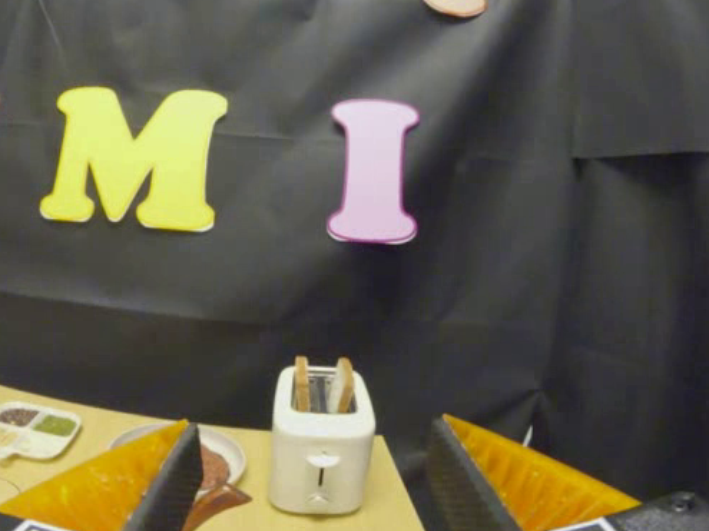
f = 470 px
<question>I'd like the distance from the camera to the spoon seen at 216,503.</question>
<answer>12.7 in.</answer>
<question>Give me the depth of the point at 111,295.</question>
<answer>30.0 in.</answer>
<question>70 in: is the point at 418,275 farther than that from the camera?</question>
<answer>No.</answer>
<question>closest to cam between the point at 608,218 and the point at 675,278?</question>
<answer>The point at 675,278.</answer>
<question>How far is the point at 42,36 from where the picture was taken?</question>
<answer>26.5 in.</answer>
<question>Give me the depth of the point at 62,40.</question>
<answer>27.2 in.</answer>
